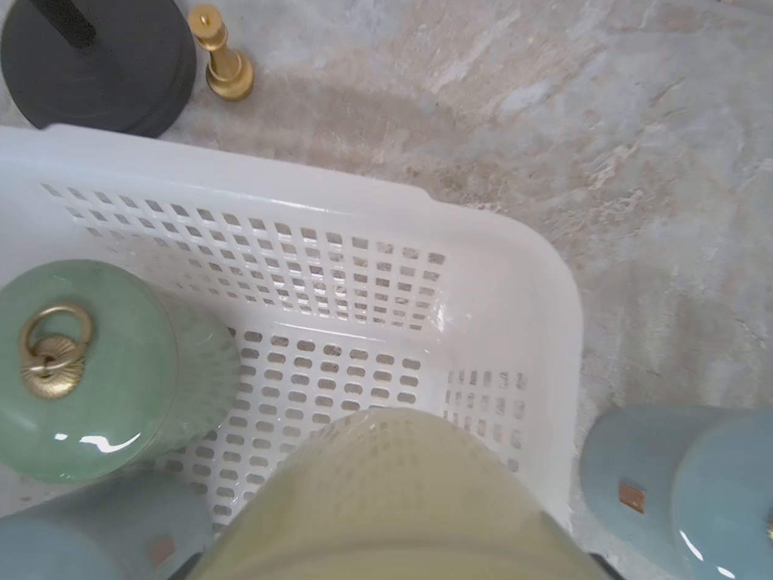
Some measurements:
Current distance from fingertips to the blue canister near x=746, y=519?
Answer: Roughly 5.9 inches.
